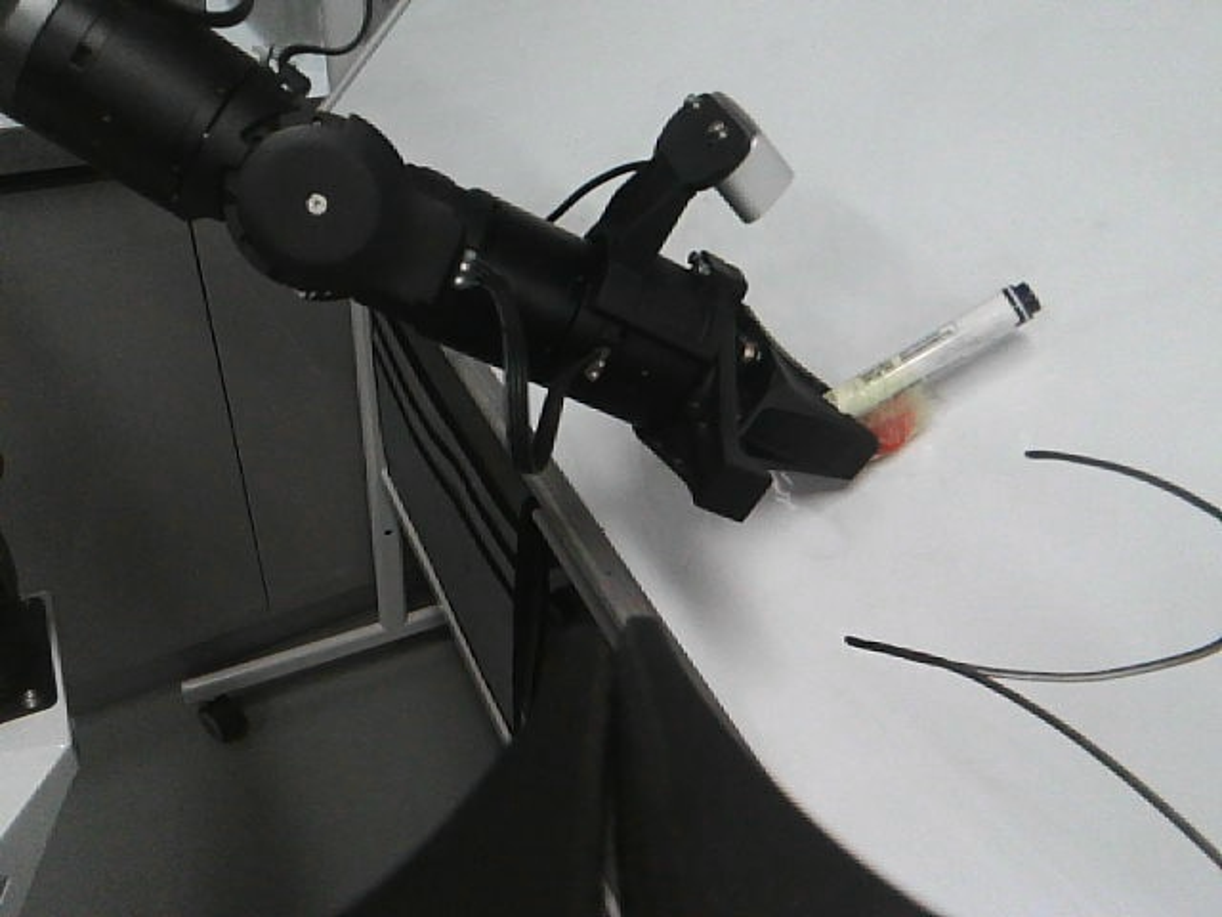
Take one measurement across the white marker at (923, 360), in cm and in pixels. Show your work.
Real span ≈ 8.5 cm
Edges: (839, 409), (1034, 296)
Span in pixels = √((1034 - 839)² + (409 - 296)²) = 225 px
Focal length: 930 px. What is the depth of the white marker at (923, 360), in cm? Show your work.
Distance = focal length · real span / span in pixels = 930 · 8.5 / 225 = 35.1 cm
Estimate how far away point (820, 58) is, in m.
0.491
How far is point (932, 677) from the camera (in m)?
0.348
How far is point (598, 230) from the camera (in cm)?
32.6
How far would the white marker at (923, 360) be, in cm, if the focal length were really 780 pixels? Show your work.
Distance = focal length · real span / span in pixels = 780 · 8.5 / 225 = 29.5 cm
